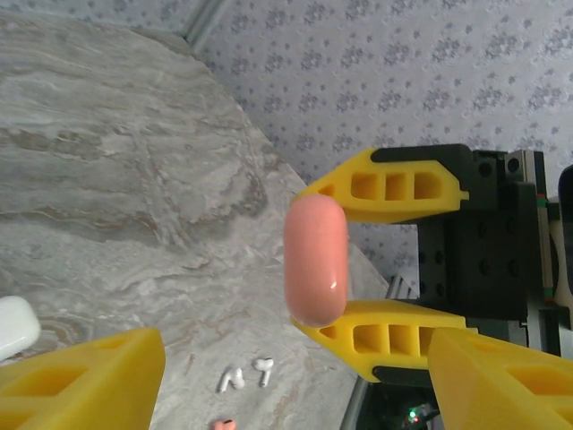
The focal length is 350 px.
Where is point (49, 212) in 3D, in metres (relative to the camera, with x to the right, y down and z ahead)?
(-0.238, -0.002, 0.352)

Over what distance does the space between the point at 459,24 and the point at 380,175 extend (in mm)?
652

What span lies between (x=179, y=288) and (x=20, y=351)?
0.532ft

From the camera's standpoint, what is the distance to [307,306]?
0.106 metres

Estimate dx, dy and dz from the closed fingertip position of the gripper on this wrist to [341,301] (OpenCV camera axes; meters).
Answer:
(0.015, -0.008, 0.014)

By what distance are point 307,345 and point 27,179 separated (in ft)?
1.285

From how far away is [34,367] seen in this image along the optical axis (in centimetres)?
7.1

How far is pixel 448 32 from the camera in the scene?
0.630 m

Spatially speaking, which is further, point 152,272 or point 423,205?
point 152,272

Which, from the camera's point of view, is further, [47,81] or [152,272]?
[47,81]

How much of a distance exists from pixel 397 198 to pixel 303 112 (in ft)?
2.276

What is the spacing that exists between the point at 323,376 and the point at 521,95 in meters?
0.586

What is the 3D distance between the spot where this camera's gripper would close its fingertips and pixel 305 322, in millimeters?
17

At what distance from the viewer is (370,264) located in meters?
0.750

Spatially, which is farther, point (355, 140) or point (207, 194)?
point (355, 140)

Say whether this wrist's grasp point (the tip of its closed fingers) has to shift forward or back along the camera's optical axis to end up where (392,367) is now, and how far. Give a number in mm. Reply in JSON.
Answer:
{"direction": "forward", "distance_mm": 28}

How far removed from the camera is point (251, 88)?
823mm

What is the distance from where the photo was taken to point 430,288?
150 millimetres

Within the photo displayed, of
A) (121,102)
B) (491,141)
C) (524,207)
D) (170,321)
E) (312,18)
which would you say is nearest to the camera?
(524,207)

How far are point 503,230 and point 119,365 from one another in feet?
0.422

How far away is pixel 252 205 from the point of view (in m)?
0.590

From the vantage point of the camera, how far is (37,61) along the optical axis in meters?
0.452

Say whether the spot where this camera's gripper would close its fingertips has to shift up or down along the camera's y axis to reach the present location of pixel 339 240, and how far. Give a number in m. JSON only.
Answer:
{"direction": "up", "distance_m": 0.027}

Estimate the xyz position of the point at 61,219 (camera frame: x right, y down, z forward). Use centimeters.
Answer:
(-22.9, 0.4, 35.7)

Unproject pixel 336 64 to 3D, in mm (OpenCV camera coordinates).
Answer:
(107, -312, 728)

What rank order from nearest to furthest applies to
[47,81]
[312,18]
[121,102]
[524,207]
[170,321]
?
[524,207], [170,321], [47,81], [121,102], [312,18]

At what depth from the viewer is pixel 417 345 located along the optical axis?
12.2cm
